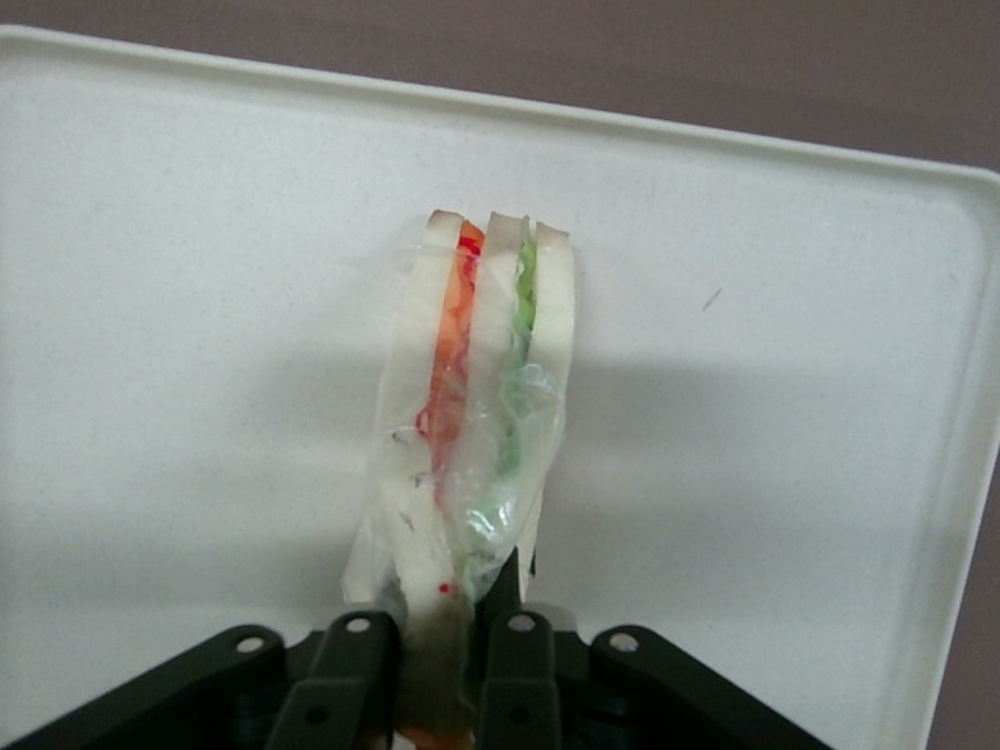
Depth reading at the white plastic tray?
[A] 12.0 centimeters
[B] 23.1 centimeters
[B] 23.1 centimeters

